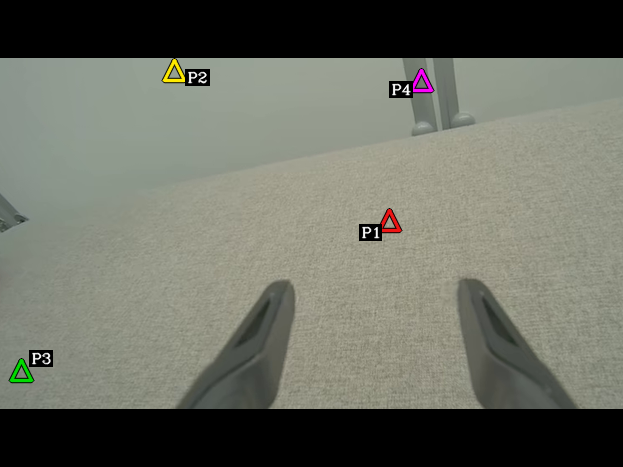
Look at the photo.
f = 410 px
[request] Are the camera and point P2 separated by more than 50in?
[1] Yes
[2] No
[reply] 2
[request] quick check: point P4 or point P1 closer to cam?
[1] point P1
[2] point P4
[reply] 1
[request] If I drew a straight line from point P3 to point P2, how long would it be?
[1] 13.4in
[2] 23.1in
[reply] 2
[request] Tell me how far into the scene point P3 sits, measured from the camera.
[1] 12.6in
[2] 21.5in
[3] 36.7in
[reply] 1
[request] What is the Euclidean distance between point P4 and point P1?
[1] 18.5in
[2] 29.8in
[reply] 1
